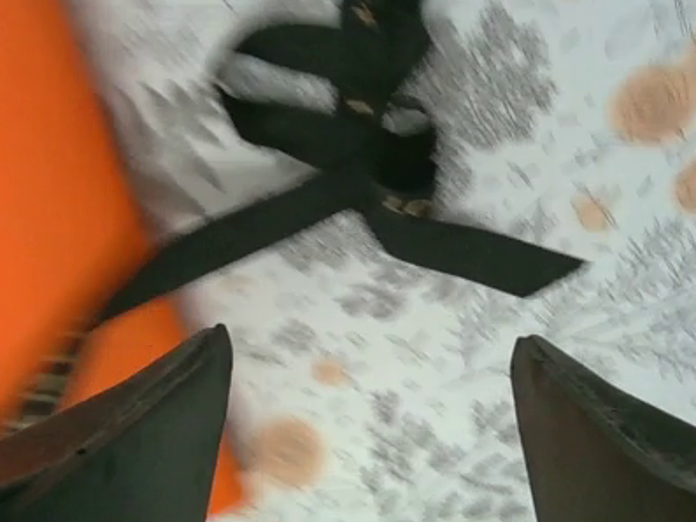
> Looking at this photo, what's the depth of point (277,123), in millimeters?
317 mm
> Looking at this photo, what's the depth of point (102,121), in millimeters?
320 mm
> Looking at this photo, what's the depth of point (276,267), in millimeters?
336 mm
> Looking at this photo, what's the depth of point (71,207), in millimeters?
317 mm
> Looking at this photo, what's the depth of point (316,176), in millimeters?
316 mm
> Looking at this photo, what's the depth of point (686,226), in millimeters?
284 mm
